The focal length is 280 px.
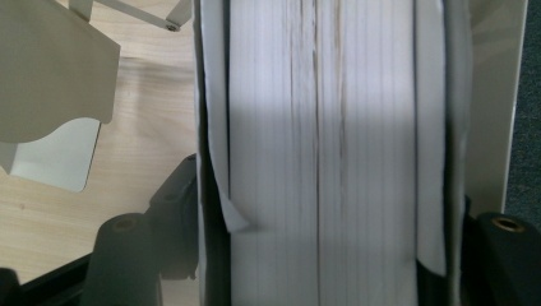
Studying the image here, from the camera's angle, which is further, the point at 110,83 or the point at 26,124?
the point at 110,83

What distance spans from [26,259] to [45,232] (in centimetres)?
3.4

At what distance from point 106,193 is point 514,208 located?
1100 millimetres

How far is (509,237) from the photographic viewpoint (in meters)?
0.06

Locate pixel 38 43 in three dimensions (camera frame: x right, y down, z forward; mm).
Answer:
(-152, -72, 181)

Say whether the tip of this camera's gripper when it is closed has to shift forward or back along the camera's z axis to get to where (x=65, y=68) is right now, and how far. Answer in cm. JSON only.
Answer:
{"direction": "forward", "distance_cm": 9.0}

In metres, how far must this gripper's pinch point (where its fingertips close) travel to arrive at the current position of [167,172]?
0.19

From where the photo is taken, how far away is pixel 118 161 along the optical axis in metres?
0.28

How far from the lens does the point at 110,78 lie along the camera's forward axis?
25.2 cm

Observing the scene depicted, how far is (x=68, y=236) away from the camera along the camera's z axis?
278 mm

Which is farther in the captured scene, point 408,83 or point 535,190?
point 535,190

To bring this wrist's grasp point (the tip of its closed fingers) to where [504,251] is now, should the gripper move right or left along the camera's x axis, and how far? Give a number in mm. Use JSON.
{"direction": "right", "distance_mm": 41}

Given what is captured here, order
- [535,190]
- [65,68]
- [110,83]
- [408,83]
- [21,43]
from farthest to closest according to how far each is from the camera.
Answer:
[535,190] → [110,83] → [65,68] → [21,43] → [408,83]

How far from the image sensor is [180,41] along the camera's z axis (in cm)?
27.4

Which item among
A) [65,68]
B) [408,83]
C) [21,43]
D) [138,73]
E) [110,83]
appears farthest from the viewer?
[138,73]

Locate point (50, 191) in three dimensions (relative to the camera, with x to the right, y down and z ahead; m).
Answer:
(-0.226, 0.040, 0.282)

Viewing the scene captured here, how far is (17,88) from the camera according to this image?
6.68 inches

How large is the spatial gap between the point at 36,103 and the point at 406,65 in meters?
0.22

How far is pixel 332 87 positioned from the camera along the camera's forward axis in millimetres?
65

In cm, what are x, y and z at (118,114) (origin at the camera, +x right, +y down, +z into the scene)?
(-15.3, -3.9, 27.8)

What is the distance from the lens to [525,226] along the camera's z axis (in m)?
0.07

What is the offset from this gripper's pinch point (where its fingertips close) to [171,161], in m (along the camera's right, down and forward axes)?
(-0.105, 0.002, 0.158)

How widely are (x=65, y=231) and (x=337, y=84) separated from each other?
0.32 metres

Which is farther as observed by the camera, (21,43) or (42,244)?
(42,244)

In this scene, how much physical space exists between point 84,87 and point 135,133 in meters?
0.07

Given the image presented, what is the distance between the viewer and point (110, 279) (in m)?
0.05

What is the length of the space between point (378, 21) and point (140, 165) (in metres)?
0.26
